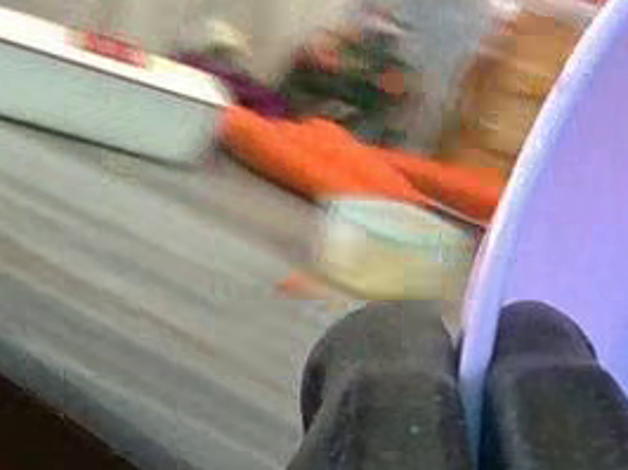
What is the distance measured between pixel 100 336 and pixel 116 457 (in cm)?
6.5

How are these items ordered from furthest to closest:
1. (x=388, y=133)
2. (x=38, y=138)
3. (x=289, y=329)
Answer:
(x=388, y=133) > (x=38, y=138) > (x=289, y=329)

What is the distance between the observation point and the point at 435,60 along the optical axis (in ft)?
3.120

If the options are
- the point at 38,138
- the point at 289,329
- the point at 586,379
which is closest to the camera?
the point at 586,379

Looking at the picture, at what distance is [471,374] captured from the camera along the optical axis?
0.078 m

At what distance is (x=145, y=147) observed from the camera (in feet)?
2.345

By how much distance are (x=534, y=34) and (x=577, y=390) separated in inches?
33.47

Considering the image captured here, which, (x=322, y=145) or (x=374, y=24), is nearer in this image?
(x=322, y=145)

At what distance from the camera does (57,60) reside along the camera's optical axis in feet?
2.233

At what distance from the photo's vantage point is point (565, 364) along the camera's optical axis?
75mm

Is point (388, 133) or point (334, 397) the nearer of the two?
point (334, 397)

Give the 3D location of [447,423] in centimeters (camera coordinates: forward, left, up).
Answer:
(6.9, -1.0, -1.4)

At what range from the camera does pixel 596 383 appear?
2.82 inches

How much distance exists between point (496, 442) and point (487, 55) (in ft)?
2.897

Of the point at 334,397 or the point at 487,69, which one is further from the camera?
the point at 487,69

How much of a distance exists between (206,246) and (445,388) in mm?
498

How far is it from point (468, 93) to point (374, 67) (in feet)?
0.337

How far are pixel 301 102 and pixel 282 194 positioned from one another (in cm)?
15.7

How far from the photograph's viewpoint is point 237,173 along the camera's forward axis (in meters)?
0.787

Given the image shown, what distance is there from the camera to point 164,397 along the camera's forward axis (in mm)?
366

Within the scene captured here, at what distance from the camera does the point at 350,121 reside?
0.888 metres

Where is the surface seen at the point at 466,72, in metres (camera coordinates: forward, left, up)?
(0.941, -0.148, 0.157)

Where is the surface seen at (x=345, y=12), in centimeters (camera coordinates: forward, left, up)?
(108.0, -3.6, 24.3)
